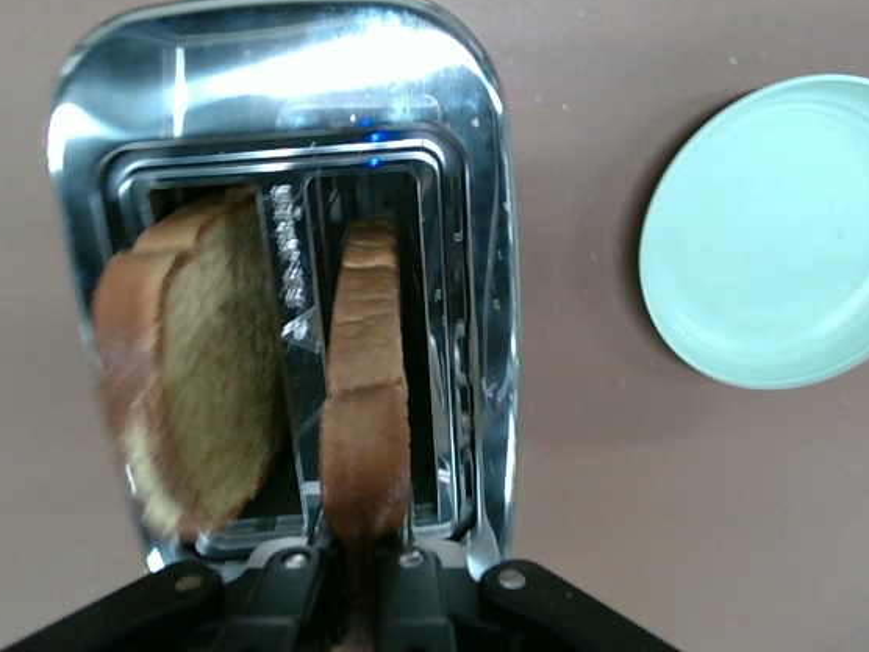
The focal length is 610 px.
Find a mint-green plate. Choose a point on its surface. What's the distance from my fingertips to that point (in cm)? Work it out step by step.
Where the fingertips would meet: pixel (367, 512), depth ≈ 16.4 cm
Mint-green plate: pixel (769, 244), depth ≈ 39.1 cm
Forward = object depth - fingertip depth = 39.1 - 16.4 = 22.7 cm
Right of the fingertips ≈ 24.8 cm
Down from the fingertips ≈ -8.7 cm
Straight-line distance = √(forward² + right² + down²) = √(22.7² + 24.8² + (-8.7)²) = 34.7 cm
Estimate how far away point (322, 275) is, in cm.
20.4
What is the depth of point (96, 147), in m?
0.186
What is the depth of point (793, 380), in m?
0.403
